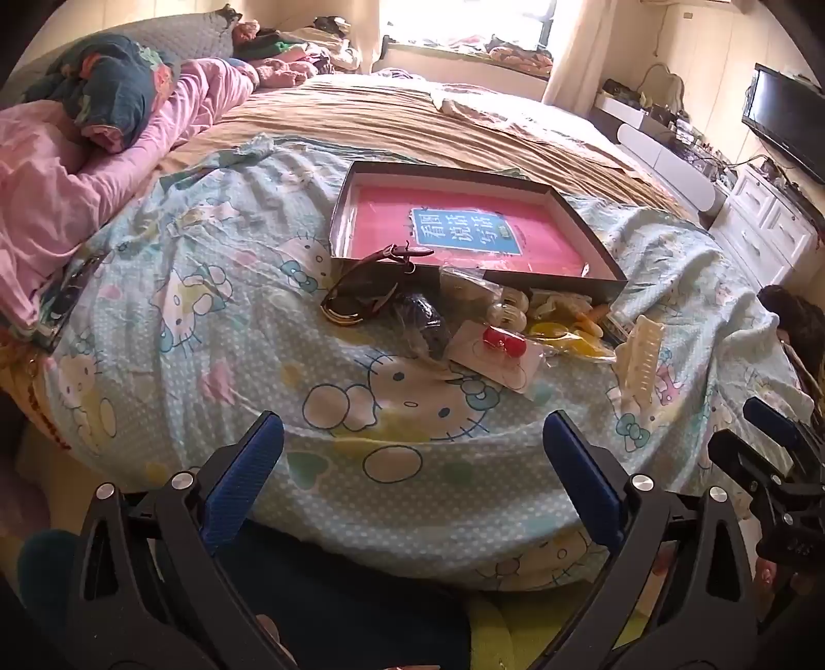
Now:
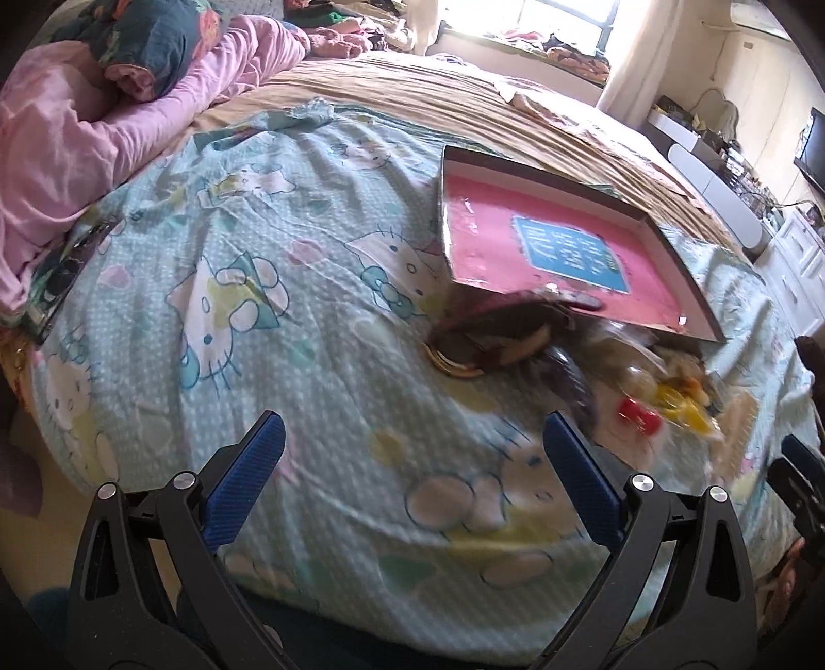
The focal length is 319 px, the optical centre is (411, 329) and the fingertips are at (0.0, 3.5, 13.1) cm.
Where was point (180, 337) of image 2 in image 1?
[160, 322]
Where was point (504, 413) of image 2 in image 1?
[377, 345]
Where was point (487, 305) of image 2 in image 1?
[350, 269]
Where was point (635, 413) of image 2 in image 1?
[497, 339]
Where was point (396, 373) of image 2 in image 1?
[297, 324]
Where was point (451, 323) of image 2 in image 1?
[338, 288]
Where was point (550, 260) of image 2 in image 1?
[438, 237]
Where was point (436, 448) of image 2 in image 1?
[320, 368]
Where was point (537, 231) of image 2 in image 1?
[432, 217]
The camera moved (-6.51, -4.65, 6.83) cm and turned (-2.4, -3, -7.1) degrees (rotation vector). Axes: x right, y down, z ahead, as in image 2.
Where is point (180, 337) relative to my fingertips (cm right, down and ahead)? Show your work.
Match in image 1: (160, 322)
Lens distortion: too large to triangulate
Estimated depth ≈ 15.7 cm
Right of the camera ≈ -14.1 cm
Down from the camera ≈ 0.5 cm
From the fingertips = (right, down, depth) - fingertips = (-14.1, 0.5, 15.7) - (0.0, 3.5, 13.1) = (-14.1, -3.0, 2.6) cm
Between the fingers? no
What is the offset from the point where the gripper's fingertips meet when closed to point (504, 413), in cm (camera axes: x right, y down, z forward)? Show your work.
Match in image 1: (377, 345)
Lens distortion: small
Corrected for the turn = (377, 345) rotated by (2.4, 3, 7.1) degrees = (393, 328)
Shift in x = 393 - 504 = -111 px
Pixels from centre = 393 - 411 = -18 px
Depth = (focal length · move right - pixels from centre · move ahead) / shift = (319 · (-6.51) - (-18) · 6.83) / (-111) = (-2076.69 - (-122.94)) / (-111) = -1953.75 / (-111) = 17.6 cm
Right of the camera ≈ 5.4 cm
Down from the camera ≈ 4.9 cm
From the fingertips = (right, down, depth) - fingertips = (5.4, 4.9, 17.6) - (0.0, 3.5, 13.1) = (5.4, 1.4, 4.5) cm
Between the fingers? no
